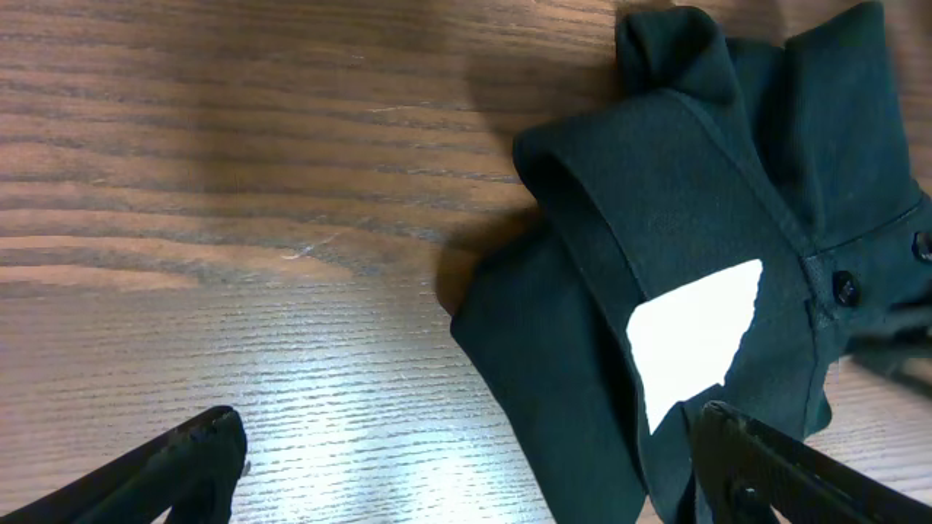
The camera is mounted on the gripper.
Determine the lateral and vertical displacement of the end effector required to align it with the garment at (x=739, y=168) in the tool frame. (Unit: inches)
right by 3.7 in and up by 1.2 in
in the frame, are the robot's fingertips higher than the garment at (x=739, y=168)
no
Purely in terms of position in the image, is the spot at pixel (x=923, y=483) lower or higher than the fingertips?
lower
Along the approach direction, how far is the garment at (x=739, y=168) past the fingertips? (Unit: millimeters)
91 mm
